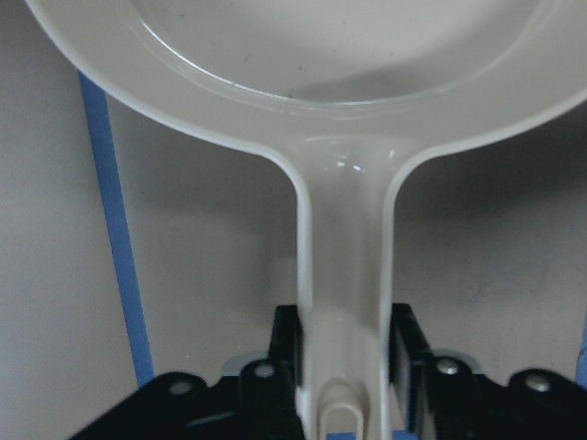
### Which is closer to where the photo was taken from, the surface at <348, 212> or the surface at <266, 372>?
The surface at <266, 372>.

### What's the distance to the surface at <117, 296> from the camera position in mm?
237 millimetres.

### Find the depth of the surface at <326, 55>. I need it in mm.
191 millimetres.

### Depth reading at the surface at <273, 66> in mm?
193 millimetres.

### distance camera the surface at <331, 389>
I need it in mm.
160 millimetres.

### Checking: how far is the surface at <526, 320> from my camera right now in mm?
239 millimetres.

